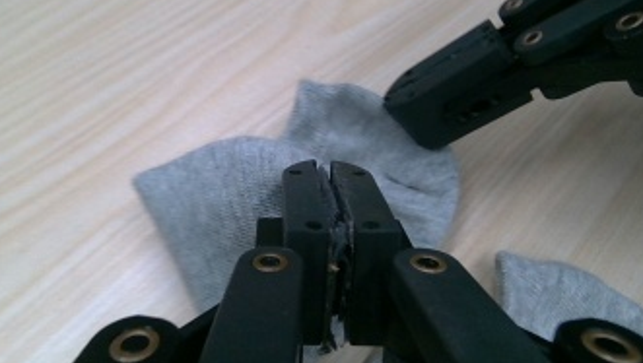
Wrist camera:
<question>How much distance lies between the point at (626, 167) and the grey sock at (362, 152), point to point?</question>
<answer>~101 mm</answer>
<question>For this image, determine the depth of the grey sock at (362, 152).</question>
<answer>~160 mm</answer>
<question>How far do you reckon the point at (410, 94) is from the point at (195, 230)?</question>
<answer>~80 mm</answer>
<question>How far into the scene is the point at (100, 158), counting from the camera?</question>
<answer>~160 mm</answer>
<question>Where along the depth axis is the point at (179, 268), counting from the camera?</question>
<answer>~137 mm</answer>
